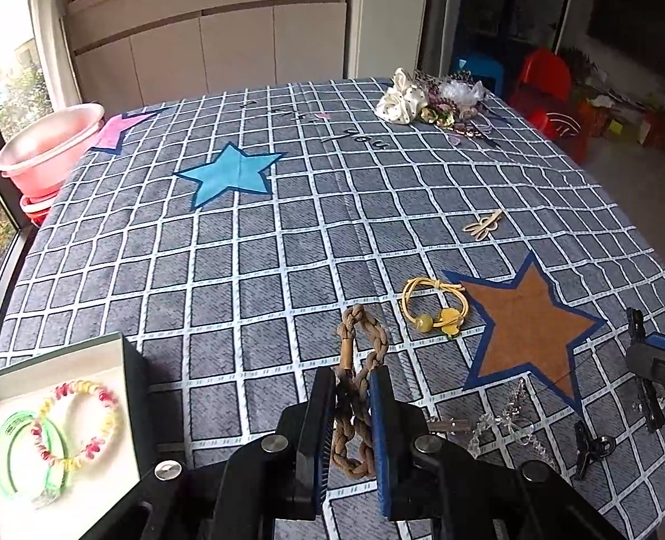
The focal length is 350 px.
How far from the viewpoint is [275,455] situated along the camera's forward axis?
2.91 inches

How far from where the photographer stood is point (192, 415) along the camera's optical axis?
0.196m

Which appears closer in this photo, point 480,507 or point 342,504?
point 480,507

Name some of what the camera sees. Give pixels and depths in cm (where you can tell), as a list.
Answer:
- pink basin [49,145]
- brown star [530,325]: 24.2 cm
- silver chain [513,418]
- yellow hair tie [434,305]
- beige clip [485,225]: 31.4 cm
- brown braided band [358,353]

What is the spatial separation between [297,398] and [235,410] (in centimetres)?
4.1

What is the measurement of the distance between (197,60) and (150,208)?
1159 mm

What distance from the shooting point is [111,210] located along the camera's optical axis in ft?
1.089

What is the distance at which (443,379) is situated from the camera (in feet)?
0.700

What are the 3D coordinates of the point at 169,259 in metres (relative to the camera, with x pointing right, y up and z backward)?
(-0.144, 0.011, -0.282)

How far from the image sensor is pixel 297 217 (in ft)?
1.035

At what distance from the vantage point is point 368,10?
40.50 inches

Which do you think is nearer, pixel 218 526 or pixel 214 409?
pixel 218 526

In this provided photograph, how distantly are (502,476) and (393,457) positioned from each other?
2.7 cm

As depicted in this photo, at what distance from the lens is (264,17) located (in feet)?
3.471

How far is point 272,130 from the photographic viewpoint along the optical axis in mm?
433

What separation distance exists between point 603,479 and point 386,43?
1.436m

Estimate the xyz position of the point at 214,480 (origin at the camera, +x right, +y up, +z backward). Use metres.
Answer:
(-0.029, -0.050, -0.069)

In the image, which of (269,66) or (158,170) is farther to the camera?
(269,66)
